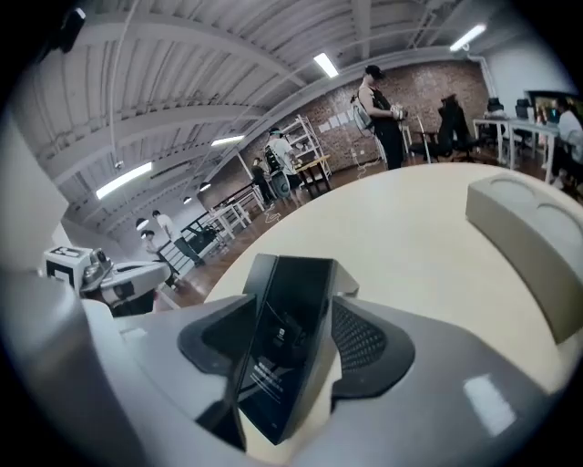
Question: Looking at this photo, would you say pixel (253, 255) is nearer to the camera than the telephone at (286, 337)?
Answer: no

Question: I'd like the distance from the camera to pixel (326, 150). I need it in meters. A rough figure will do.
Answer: about 3.8 m

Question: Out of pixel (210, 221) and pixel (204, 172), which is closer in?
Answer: pixel (210, 221)

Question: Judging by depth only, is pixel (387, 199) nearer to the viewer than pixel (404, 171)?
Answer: yes

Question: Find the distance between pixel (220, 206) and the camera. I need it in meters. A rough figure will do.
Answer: about 3.5 m

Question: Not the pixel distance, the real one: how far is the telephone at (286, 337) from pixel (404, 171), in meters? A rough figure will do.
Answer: about 0.6 m

